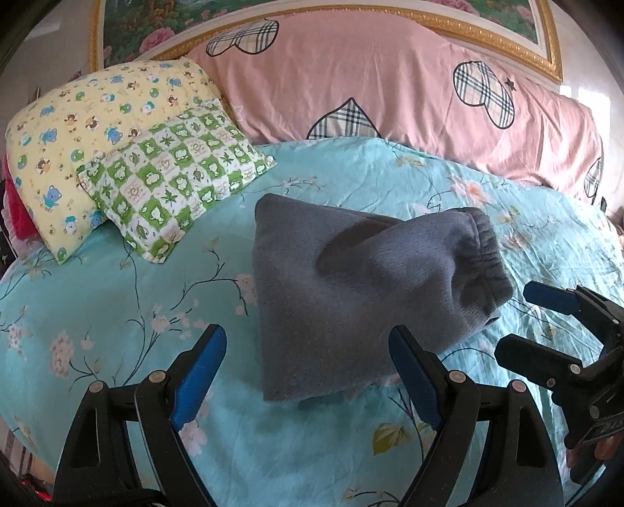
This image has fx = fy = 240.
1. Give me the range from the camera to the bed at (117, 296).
Depth: 236 millimetres.
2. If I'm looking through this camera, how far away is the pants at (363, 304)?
That's 169 millimetres.
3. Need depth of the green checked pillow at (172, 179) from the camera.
Depth: 333 millimetres.
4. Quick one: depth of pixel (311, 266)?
202 millimetres or so.
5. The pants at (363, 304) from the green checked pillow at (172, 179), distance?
Around 351 millimetres.
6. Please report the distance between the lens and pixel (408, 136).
The camera is 460 millimetres from pixel (408, 136).
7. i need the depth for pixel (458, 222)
The depth is 183 millimetres.
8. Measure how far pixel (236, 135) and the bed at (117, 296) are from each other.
Just about 381 millimetres.
